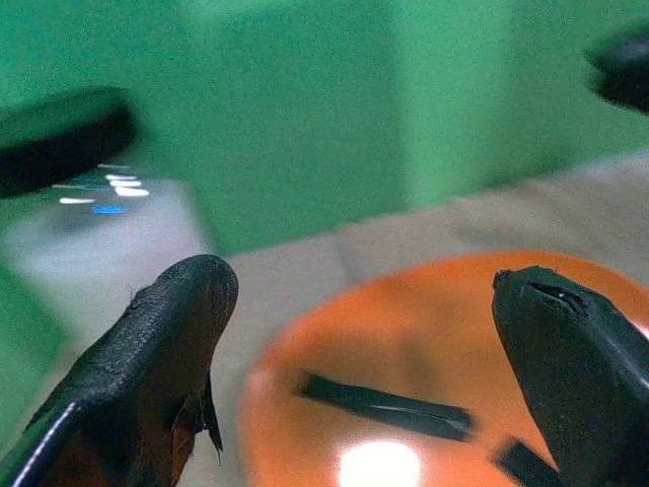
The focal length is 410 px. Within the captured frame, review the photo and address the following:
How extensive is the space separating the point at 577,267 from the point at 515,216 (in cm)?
8.9

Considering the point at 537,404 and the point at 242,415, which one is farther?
the point at 242,415

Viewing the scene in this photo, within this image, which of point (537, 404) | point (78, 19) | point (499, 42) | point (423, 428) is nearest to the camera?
point (537, 404)

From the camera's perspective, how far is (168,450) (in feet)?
0.23

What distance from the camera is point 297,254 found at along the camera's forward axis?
14.10 inches

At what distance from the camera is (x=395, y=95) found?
0.32 metres

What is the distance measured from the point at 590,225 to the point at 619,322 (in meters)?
0.30

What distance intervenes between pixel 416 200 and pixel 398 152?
0.171ft

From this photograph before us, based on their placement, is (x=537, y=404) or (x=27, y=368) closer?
(x=537, y=404)

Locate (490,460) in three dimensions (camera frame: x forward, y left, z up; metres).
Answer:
(0.193, -0.076, -0.102)

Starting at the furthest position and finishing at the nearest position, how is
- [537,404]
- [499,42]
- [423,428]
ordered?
[499,42] > [423,428] > [537,404]

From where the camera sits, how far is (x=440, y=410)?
0.22m

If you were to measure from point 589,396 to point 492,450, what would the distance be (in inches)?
6.13

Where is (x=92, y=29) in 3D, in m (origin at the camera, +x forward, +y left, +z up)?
(0.265, 0.151, 0.136)

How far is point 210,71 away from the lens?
11.34 inches

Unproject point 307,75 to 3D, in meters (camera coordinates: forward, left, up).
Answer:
(0.300, 0.015, 0.121)

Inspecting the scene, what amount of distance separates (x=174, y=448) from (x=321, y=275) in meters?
0.26

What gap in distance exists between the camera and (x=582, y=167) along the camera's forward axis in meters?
0.39

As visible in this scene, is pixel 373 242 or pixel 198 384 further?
pixel 373 242

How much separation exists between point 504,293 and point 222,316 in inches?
2.51

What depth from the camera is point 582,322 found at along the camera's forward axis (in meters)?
0.07

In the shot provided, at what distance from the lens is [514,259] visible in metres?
0.28

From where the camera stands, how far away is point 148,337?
65 mm
